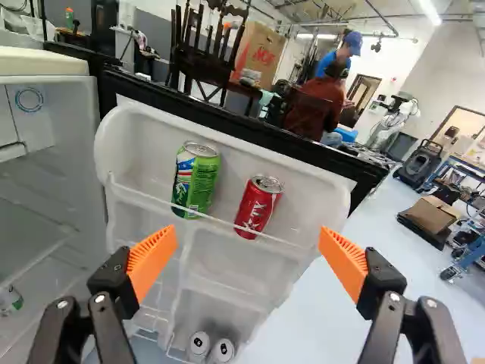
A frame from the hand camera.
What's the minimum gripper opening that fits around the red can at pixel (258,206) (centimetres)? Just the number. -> 4.9
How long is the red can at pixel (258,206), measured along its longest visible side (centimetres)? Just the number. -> 10.9
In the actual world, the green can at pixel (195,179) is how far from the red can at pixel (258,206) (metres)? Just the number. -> 0.098
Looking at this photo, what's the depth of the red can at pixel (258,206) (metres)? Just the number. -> 0.268
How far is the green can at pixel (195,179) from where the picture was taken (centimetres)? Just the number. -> 25.4
